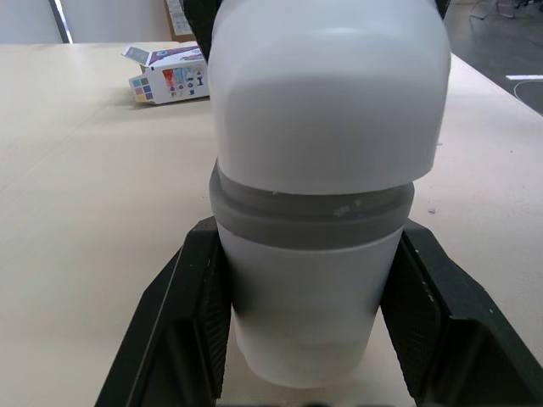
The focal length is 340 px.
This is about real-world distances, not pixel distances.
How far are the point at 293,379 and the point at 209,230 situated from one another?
46 mm

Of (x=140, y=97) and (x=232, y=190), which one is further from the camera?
(x=140, y=97)

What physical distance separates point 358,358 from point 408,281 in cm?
3.4

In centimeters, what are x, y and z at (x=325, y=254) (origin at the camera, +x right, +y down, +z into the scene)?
(1.0, 0.9, 6.2)

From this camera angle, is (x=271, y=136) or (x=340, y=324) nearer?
(x=271, y=136)

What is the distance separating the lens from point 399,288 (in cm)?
7.4

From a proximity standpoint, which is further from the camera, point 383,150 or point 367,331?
point 367,331

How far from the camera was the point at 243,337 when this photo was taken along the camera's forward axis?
0.288ft

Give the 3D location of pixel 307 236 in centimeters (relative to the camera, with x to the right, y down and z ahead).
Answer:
(0.6, 0.6, 6.1)

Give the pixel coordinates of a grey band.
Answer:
(310, 215)

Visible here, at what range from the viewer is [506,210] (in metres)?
0.19

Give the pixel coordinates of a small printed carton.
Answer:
[170, 75]

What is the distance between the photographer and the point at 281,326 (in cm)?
7.6

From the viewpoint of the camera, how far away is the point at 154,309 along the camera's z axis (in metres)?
0.06

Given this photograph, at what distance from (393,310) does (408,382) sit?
0.01 metres

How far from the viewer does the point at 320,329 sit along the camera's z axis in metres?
0.08

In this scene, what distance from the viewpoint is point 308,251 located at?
62 millimetres

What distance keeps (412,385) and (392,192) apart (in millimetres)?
42

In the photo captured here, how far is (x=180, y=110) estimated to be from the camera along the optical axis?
0.31 metres
